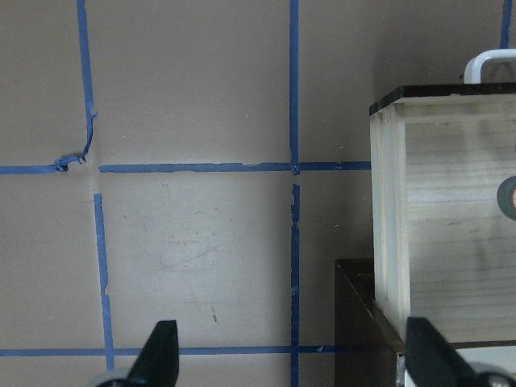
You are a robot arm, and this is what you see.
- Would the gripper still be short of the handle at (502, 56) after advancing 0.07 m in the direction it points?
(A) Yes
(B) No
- A
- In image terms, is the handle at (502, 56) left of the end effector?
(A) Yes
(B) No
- B
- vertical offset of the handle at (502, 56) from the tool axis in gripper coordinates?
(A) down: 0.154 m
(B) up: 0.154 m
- B
